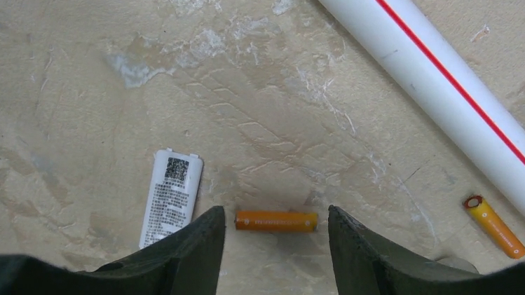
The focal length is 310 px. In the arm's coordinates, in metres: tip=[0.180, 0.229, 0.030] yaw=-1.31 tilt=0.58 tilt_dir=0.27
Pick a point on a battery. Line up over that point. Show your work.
Battery: at (253, 220)
Where the gripper would land: (276, 202)
Gap right in the image ≈ -0.012 m
Gap up in the image ≈ -0.007 m
Image right, in the arm's axes = (cos(yaw), sin(yaw)) = (cos(-1.31), sin(-1.31)) = (0.258, -0.966)
Image up, in the arm's axes = (-sin(yaw), cos(yaw)) = (0.966, 0.258)
Move = gap right × image right + gap up × image up = -0.012 × (0.258, -0.966) + (-0.007) × (0.966, 0.258) = (-0.010, 0.010) m
Goal = tip + move = (0.180, 0.229) + (-0.010, 0.010) = (0.170, 0.239) m
Distance to move = √((-0.010)² + 0.010²) = 0.014 m
Lined up already (within 0.02 m)? 0.014 < 0.02, so yes
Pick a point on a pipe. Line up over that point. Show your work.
Pipe: at (376, 12)
Where the gripper would land: (276, 202)
Gap right in the image ≈ 0.038 m
Gap up in the image ≈ 0.088 m
Image right, in the arm's axes = (cos(yaw), sin(yaw)) = (cos(-1.31), sin(-1.31)) = (0.258, -0.966)
Image up, in the arm's axes = (-sin(yaw), cos(yaw)) = (0.966, 0.258)
Move = gap right × image right + gap up × image up = 0.038 × (0.258, -0.966) + 0.088 × (0.966, 0.258) = (0.095, -0.014) m
Goal = tip + move = (0.180, 0.229) + (0.095, -0.014) = (0.275, 0.215) m
Distance to move = √(0.095² + (-0.014)²) = 0.096 m
Lined up already (within 0.02 m)? 0.096 ≥ 0.02, so no
